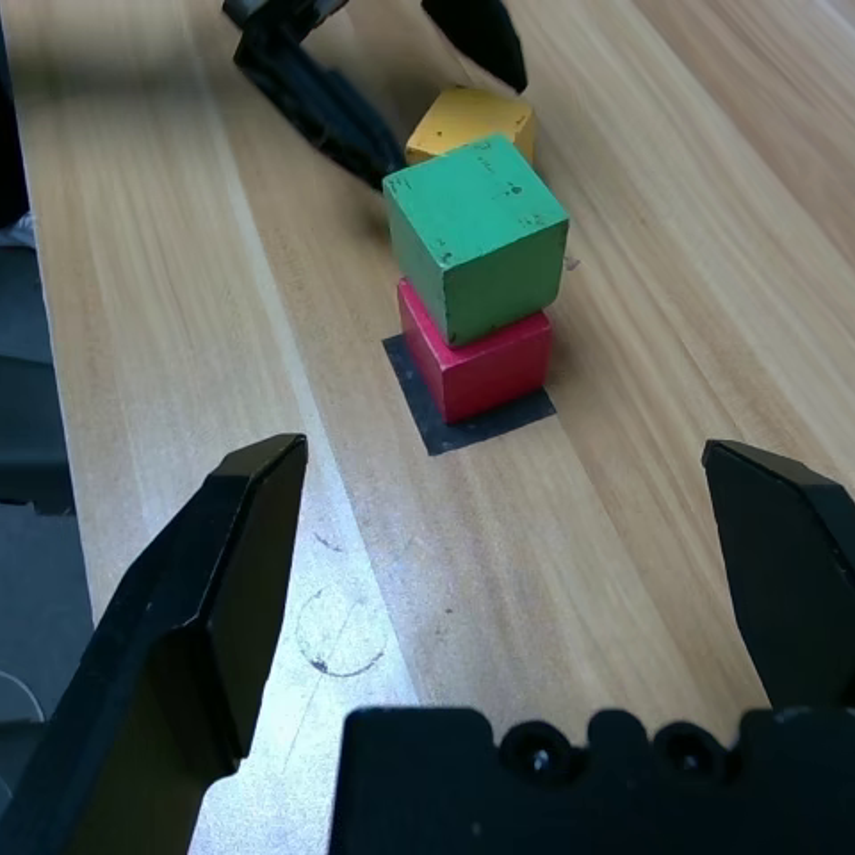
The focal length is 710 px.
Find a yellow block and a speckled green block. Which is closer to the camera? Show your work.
Yellow block: pixel (462, 116), depth ≈ 28.1 cm
Speckled green block: pixel (478, 227), depth ≈ 20.4 cm
Compare the depths: 20.4 < 28.1
Answer: speckled green block
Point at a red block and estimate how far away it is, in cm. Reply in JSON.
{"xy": [481, 374], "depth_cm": 24.0}
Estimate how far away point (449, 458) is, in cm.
25.3
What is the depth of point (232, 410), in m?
0.26
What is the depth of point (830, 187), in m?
0.30
